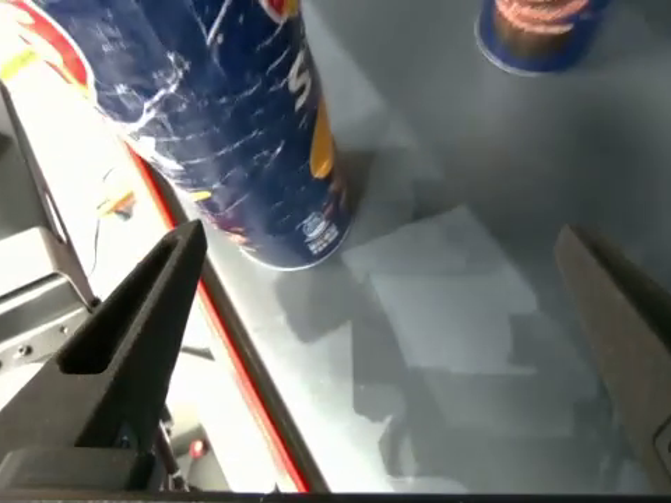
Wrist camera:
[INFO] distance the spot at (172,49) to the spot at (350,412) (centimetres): 18
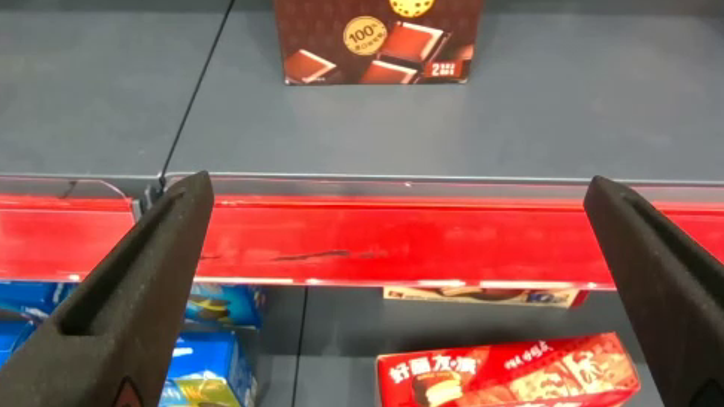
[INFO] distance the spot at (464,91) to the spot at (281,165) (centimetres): 13
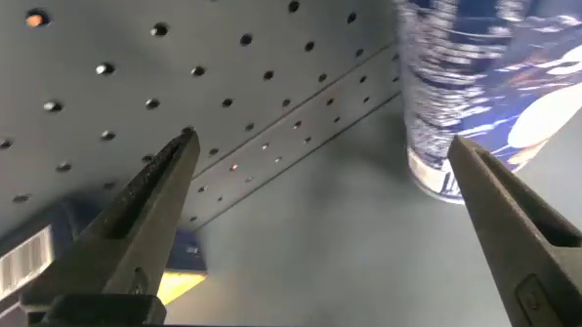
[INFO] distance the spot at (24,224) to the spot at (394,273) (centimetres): 19
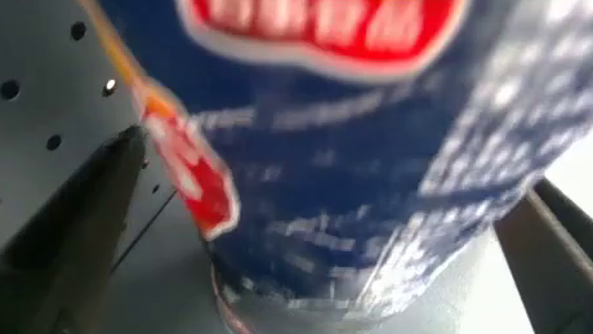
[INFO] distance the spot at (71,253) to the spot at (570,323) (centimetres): 10
